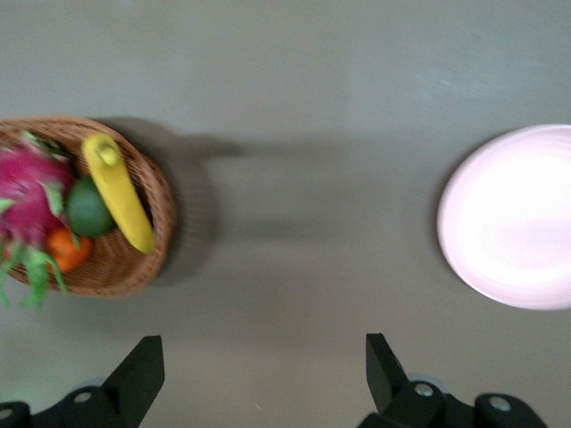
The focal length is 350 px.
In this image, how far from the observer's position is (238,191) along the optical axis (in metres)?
0.46

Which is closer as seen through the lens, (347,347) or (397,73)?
(397,73)

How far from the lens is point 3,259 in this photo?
453 millimetres

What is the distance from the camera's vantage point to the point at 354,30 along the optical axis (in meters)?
0.38

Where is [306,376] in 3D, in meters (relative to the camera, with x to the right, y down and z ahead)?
(0.028, 0.239, 0.508)

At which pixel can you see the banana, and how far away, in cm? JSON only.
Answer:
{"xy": [118, 189], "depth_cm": 41.4}

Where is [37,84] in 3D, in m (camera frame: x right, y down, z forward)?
(-0.361, -0.189, 0.492)

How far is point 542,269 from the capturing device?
0.38m

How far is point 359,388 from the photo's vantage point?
49.1cm

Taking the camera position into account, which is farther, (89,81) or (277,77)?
(89,81)

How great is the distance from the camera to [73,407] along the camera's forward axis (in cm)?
9.9

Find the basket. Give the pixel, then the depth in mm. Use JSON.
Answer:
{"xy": [157, 200], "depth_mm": 418}

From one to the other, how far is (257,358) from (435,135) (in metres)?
0.40

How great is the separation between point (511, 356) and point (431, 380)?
103mm

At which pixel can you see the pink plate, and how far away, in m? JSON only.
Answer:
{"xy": [508, 218], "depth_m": 0.377}

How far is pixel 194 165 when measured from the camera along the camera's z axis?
46.5 cm

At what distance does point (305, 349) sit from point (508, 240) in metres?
0.30

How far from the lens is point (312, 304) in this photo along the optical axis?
1.556 ft

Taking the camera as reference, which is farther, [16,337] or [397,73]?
[16,337]

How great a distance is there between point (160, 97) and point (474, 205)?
16.02 inches
